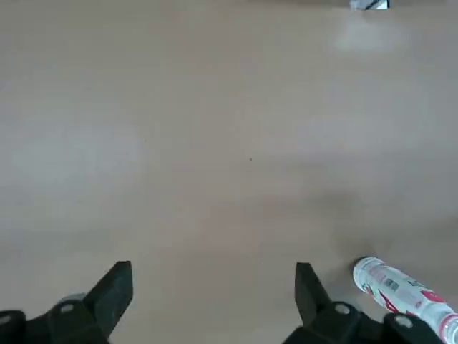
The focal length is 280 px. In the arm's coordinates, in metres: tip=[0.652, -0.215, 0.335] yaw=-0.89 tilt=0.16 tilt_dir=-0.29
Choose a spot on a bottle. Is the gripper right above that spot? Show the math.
Bottle: pixel (395, 290)
Where the gripper would land: (203, 198)
Error right in the image ~ 0.298 m
Error up in the image ~ -0.140 m
Image right, in the arm's axes = (cos(yaw), sin(yaw)) = (cos(-0.89), sin(-0.89)) = (0.629, -0.777)
Image up, in the arm's axes = (-sin(yaw), cos(yaw)) = (0.777, 0.629)
Move = error right * image right + error up * image up = 0.298 * (0.629, -0.777) + (-0.140) * (0.777, 0.629) = (0.079, -0.320) m
Target = tip + move = (0.652, -0.215) + (0.079, -0.320) = (0.731, -0.535) m
Length of the move = sqrt(0.079**2 + (-0.320)**2) = 0.330 m
Lined up (within 0.02 m)? 0.330 >= 0.02, so no
